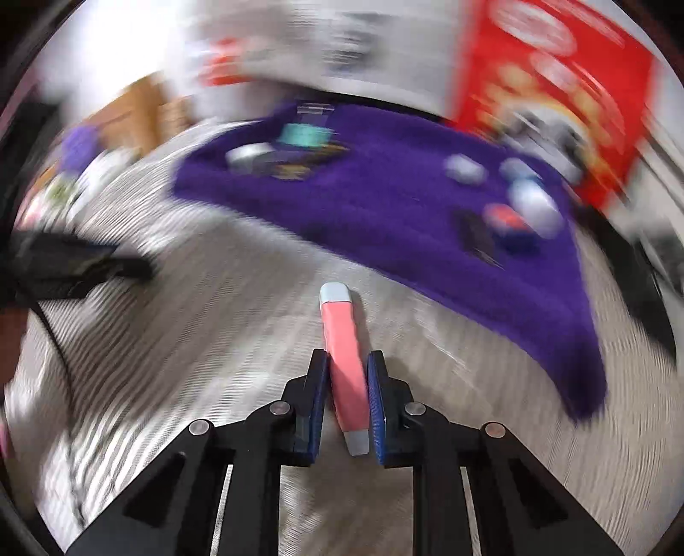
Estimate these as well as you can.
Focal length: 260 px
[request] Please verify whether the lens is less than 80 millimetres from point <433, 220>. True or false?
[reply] False.
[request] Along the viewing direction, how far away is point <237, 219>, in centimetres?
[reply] Its depth is about 19.0 centimetres.
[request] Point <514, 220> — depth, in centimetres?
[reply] Somewhere near 16.3 centimetres.
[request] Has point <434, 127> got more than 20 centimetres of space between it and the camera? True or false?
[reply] True.
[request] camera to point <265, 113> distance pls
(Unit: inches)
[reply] Estimated at 12.9 inches.
